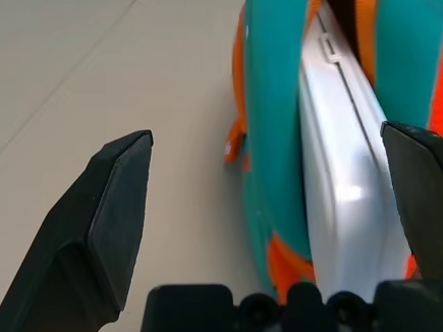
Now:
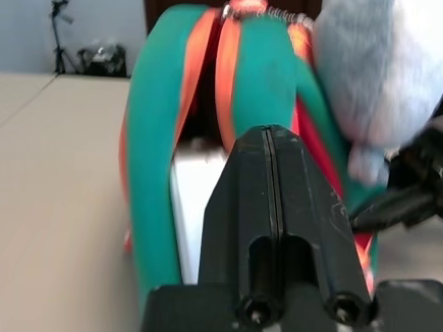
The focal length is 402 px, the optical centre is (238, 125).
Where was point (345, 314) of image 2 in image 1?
on the gripper
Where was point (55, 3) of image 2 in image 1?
out of view
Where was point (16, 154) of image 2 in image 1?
[118, 71]
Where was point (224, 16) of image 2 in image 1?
out of view
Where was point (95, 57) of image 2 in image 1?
out of view
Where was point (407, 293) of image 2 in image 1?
on the gripper
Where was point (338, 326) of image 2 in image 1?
on the gripper
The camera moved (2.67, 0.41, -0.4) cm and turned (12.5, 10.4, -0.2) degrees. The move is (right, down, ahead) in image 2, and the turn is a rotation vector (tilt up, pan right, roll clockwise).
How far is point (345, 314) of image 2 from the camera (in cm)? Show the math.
Match in image 1: it moves with the camera, so can't triangulate
Depth ≈ 6.1 cm
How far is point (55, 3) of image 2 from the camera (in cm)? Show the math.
Match in image 1: out of view, so can't triangulate
Depth ≈ 227.0 cm
